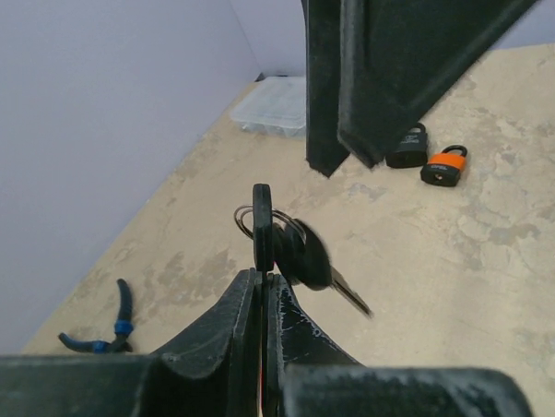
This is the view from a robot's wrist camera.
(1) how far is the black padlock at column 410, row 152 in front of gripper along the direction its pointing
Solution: The forward distance from the fingertips along the gripper's pointing direction to the black padlock at column 410, row 152 is 33.9 centimeters.
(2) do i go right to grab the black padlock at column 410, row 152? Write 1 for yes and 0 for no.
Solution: 1
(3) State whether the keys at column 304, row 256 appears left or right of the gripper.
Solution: To center on the keys at column 304, row 256, the arm must translate right.
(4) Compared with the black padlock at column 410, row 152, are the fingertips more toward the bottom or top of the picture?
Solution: The fingertips are closer to the bottom edge than the black padlock at column 410, row 152.
